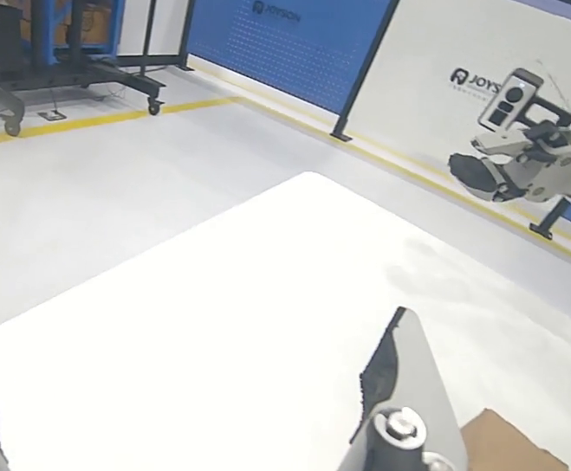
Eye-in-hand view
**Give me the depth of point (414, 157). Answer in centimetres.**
317.6 cm from the camera.

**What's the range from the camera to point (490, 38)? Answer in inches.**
Its depth is about 109.5 in.

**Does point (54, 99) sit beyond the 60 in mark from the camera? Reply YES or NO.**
YES.

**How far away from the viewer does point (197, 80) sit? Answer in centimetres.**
About 347.5 cm from the camera.

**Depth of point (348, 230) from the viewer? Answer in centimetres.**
I'd say 64.7 cm.

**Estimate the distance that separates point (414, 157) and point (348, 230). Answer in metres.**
They're about 2.687 m apart.

